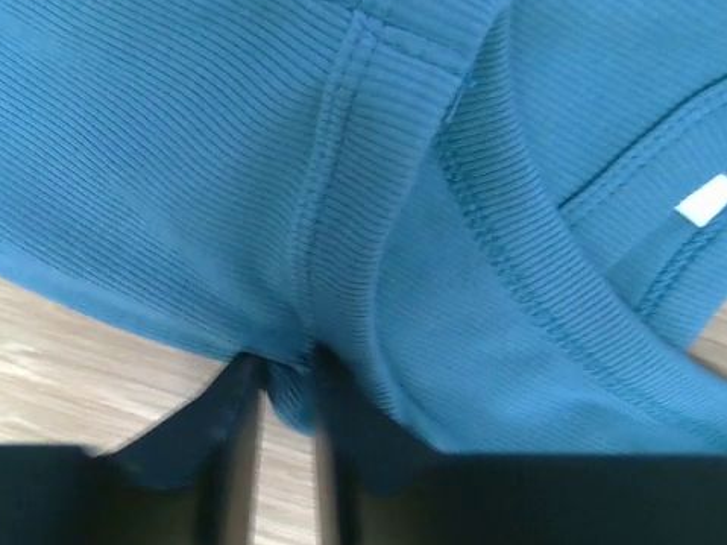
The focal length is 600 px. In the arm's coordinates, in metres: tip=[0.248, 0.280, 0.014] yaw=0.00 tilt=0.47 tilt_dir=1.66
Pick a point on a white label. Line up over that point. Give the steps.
White label: pixel (711, 201)
Spot straight below the gripper: (282, 362)
Offset right in the picture ≈ 0.097 m
Offset up in the picture ≈ 0.043 m
Picture right, in the arm's axes = (cos(yaw), sin(yaw)) = (cos(0.00), sin(0.00)) = (1.000, 0.000)
Picture up, in the arm's axes = (-sin(yaw), cos(yaw)) = (0.000, 1.000)
Move = offset right * picture right + offset up * picture up = 0.097 * (1.000, 0.000) + 0.043 * (0.000, 1.000) = (0.097, 0.043) m
New position = tip + move = (0.248, 0.280) + (0.097, 0.043) = (0.345, 0.323) m
Distance to move = sqrt(0.097^2 + 0.043^2) = 0.106 m
Lined up before the move (within 0.02 m)? 0.106 >= 0.02, so no
